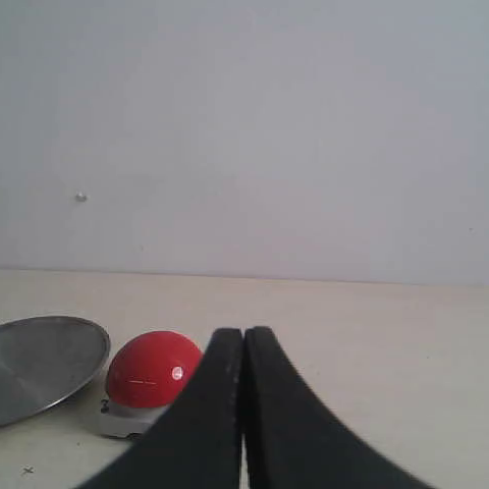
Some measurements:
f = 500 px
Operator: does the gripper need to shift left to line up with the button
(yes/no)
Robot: yes
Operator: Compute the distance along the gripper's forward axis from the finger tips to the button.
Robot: Looks like 269 millimetres.
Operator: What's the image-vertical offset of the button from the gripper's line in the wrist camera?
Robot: Jog 199 millimetres down.
